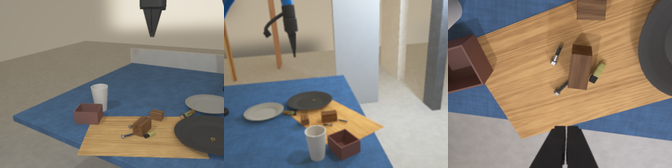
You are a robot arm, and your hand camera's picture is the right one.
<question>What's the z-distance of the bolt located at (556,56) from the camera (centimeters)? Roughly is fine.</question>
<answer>About 44 cm from the camera.</answer>
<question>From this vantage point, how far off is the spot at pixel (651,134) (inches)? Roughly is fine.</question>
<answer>It's about 22 in away.</answer>
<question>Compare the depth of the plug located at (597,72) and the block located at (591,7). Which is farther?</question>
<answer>The plug.</answer>
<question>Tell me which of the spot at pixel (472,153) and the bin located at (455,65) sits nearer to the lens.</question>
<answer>It looks like the bin located at (455,65) is nearer.</answer>
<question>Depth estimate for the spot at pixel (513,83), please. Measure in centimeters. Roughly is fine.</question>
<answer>Looks like 50 cm.</answer>
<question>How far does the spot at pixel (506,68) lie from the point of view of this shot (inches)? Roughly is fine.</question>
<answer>It's 19 in away.</answer>
